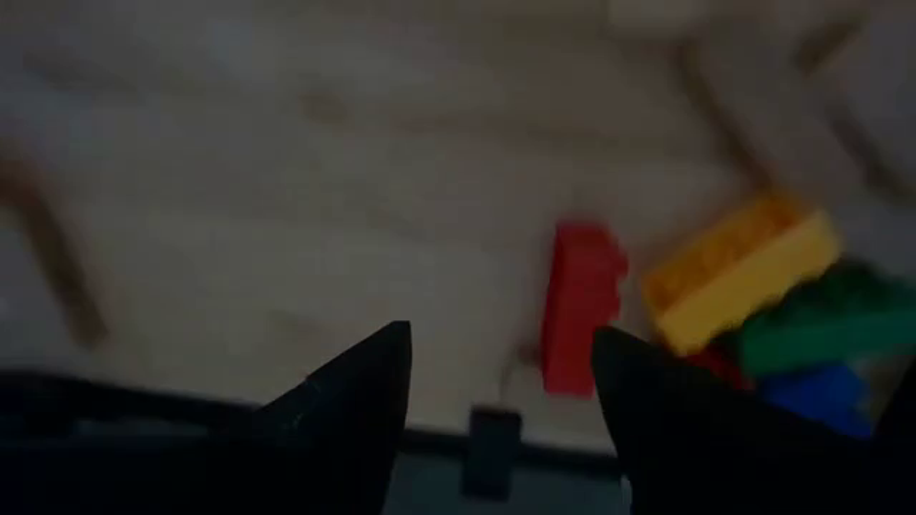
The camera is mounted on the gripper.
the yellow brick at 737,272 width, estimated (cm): 3.6
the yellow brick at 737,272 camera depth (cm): 16.0
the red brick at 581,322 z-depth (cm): 17.3
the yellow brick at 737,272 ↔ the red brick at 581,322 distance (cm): 5.6
